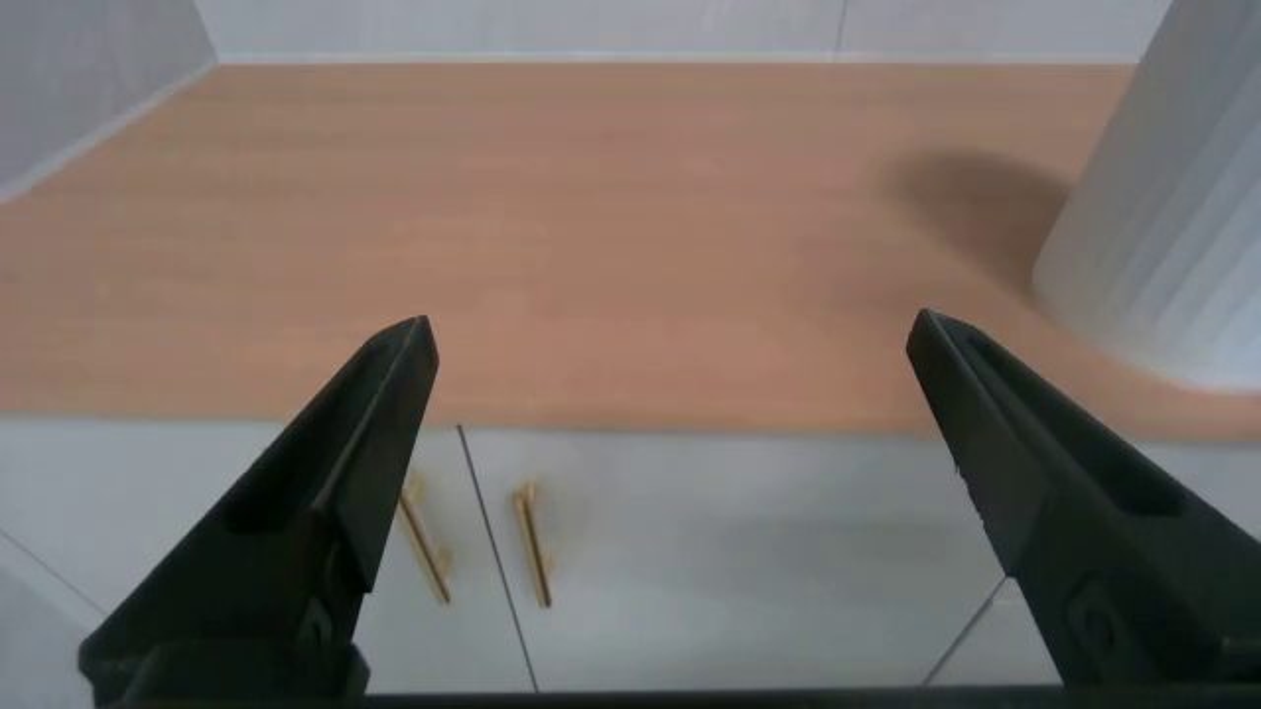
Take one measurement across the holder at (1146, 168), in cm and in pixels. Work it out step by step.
Physical size ≈ 16.7 cm
Endpoints: (1146, 48), (1146, 369)
Size in the image = 369 - 48 = 321 px
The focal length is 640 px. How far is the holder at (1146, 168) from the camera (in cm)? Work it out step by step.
Distance from the camera = focal length * physical size / size in the image = 640 * 16.7 / 321 = 33.3 cm
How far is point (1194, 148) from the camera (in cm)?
29.6
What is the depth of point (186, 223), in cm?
51.3
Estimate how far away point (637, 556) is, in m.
0.486
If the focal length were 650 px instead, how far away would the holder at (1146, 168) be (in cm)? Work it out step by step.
Distance from the camera = focal length * physical size / size in the image = 650 * 16.7 / 321 = 33.8 cm
